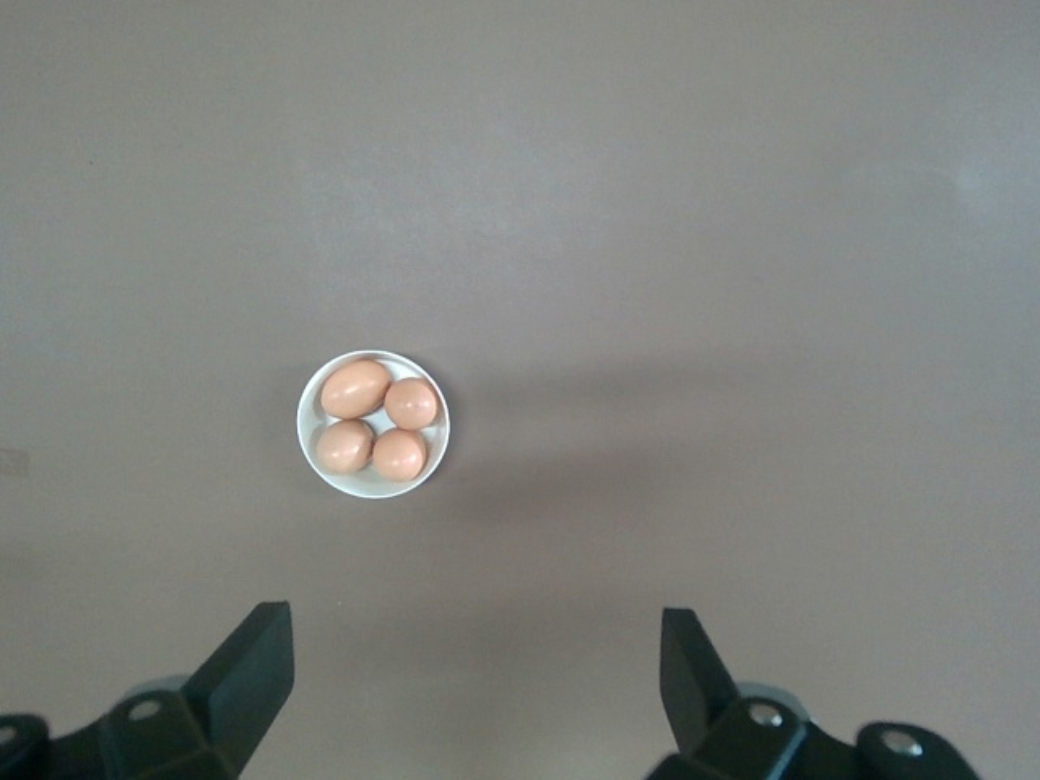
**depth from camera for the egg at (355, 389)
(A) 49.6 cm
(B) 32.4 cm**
A

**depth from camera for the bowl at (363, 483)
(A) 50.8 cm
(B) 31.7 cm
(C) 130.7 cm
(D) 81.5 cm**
A

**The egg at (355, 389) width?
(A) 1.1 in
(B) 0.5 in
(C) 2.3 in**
C

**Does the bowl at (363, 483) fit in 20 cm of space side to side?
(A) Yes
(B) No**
A

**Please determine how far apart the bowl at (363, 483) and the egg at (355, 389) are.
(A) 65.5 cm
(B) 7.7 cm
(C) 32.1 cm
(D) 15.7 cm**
B

